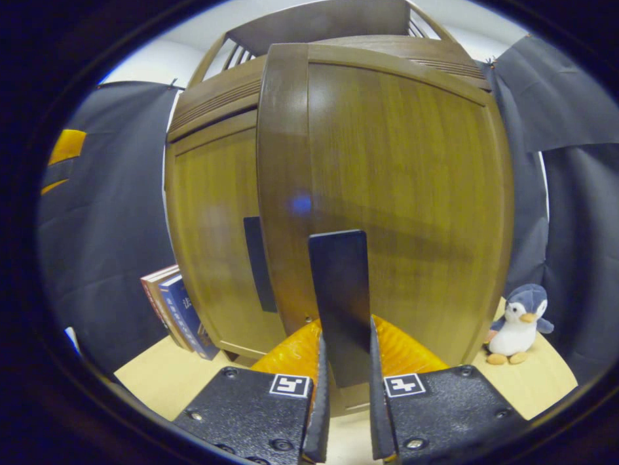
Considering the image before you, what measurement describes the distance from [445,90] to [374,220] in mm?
132

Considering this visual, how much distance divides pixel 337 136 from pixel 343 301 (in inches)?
4.39

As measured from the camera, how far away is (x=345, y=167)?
4.91 inches

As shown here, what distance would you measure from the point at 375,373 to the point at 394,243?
0.323 feet

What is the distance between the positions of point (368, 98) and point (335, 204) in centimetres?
8.7

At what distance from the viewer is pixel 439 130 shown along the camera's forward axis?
0.11 m

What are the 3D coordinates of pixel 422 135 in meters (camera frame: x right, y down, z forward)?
(0.072, -0.075, 0.112)

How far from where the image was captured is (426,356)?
0.07 meters

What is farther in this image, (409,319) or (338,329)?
(409,319)

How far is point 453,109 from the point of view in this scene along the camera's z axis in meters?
0.10

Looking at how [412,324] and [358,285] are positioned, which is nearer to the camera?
[358,285]

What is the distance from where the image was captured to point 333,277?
10.3 cm

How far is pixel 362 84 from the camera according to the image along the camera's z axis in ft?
0.36

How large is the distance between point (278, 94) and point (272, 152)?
48 mm

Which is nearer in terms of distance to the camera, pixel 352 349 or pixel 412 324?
pixel 352 349

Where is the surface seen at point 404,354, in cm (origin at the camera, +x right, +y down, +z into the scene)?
(4.2, 6.7, 7.7)

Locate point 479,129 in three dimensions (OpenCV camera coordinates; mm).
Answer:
(123, -92, 101)

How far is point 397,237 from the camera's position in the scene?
13.6 centimetres

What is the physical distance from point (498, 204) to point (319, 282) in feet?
0.49

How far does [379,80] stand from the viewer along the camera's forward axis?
106 mm

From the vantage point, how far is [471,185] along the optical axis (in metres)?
0.11
